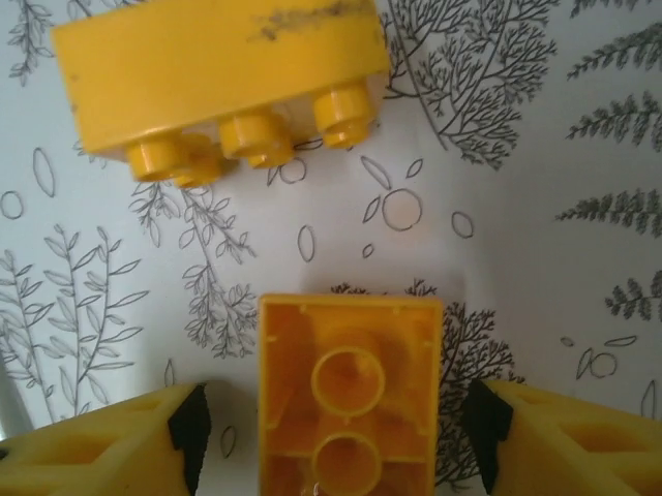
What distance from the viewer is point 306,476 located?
0.266ft

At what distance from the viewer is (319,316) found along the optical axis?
8.0 centimetres

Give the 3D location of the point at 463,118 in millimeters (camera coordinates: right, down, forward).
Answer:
(28, -28, 88)

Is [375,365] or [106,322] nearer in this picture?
[375,365]

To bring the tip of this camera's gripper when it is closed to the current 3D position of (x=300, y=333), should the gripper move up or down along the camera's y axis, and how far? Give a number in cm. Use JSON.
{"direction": "up", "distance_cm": 1.9}

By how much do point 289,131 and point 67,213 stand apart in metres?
0.058

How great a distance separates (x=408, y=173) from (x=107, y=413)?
0.077 meters

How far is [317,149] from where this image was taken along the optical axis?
9.0 cm

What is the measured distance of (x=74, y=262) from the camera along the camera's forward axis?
95 mm

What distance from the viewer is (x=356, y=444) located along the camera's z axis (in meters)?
0.077

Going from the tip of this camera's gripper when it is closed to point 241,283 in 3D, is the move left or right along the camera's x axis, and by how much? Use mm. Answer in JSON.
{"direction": "left", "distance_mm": 22}

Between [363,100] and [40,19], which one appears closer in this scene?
[363,100]

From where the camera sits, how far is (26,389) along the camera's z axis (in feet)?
0.320

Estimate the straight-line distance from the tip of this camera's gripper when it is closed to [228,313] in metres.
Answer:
0.033

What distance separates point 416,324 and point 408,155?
37mm

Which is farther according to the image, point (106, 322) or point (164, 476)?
point (106, 322)

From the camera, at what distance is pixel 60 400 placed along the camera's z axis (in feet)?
0.320

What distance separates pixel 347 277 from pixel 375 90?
4.2 cm

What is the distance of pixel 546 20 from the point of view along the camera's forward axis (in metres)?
0.085

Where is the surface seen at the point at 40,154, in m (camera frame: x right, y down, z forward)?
(-0.068, -0.022, 0.093)

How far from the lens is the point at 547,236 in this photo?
8.9 cm

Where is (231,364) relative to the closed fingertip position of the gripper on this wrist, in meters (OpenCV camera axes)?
(-0.025, -0.008, 0.001)

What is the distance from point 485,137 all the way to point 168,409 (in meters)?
0.086

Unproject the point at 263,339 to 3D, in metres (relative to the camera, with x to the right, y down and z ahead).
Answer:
(-0.012, 0.016, 0.070)

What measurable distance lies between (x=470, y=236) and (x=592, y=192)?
0.028 m
